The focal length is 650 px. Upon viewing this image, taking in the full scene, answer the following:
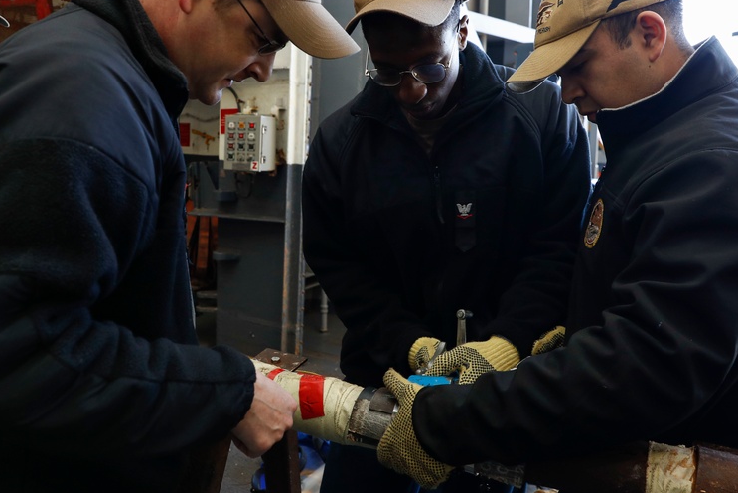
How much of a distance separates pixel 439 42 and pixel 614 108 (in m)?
0.40

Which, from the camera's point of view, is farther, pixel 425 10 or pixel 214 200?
pixel 214 200

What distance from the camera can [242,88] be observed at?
4.06 meters

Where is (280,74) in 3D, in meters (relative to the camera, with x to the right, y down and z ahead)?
(-0.54, -1.05, 3.87)

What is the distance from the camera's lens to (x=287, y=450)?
110cm

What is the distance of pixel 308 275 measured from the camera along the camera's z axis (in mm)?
4276

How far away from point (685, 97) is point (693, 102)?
1cm

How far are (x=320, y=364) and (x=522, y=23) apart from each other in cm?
250

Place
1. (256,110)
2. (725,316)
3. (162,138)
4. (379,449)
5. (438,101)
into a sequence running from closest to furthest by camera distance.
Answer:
1. (162,138)
2. (725,316)
3. (379,449)
4. (438,101)
5. (256,110)

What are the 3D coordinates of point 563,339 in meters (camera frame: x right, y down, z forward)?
(0.42, 0.20, 1.43)

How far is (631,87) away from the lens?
118 cm

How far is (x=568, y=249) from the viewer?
1.49 metres

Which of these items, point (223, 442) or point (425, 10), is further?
point (425, 10)

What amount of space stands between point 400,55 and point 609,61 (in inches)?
17.1

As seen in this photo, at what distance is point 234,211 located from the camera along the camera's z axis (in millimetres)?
4118

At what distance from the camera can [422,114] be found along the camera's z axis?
1.49 m

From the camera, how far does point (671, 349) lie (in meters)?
0.95

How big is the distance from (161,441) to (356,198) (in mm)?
889

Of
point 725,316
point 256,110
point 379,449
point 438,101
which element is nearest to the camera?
point 725,316

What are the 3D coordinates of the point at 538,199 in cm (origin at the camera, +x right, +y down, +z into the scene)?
(39, -11, 152)

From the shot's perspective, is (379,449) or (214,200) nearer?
(379,449)

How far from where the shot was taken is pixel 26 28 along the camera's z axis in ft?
2.52

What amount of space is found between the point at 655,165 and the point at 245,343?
11.5 ft
